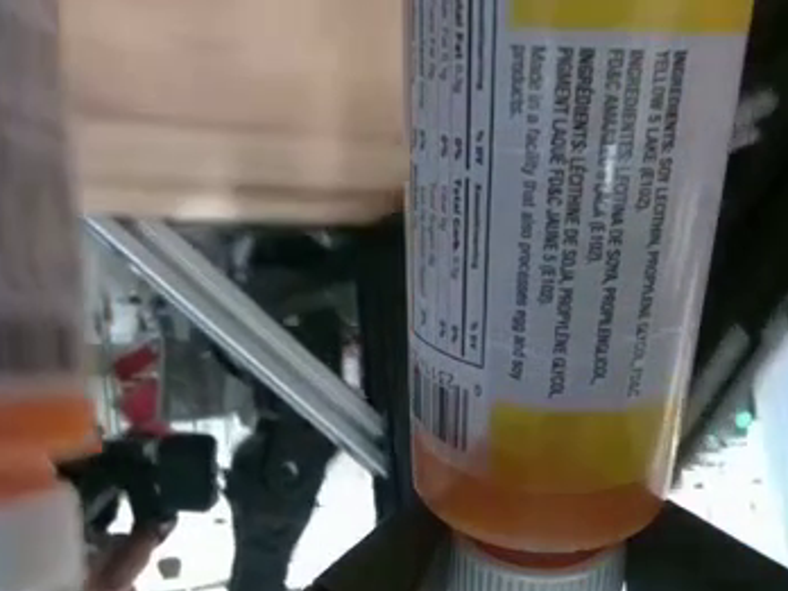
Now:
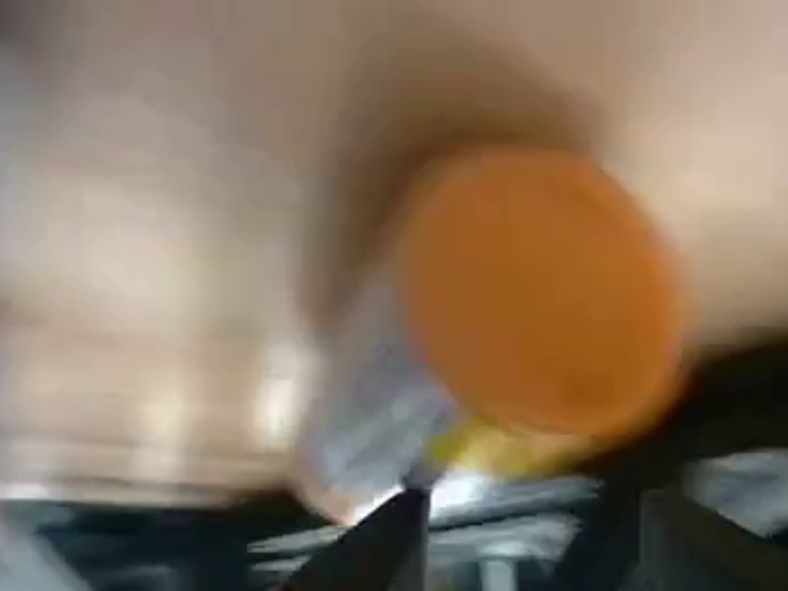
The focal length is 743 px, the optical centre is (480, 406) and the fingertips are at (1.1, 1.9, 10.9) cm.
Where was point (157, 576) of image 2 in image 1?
[340, 297]
